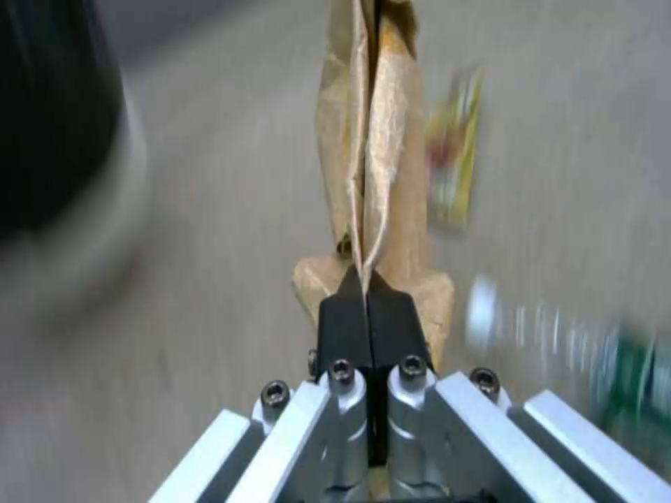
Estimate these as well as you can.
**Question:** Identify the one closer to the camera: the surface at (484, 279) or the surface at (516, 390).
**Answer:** The surface at (516, 390)

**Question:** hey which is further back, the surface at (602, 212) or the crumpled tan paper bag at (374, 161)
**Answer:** The surface at (602, 212)

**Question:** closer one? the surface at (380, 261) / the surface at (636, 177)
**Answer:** The surface at (380, 261)

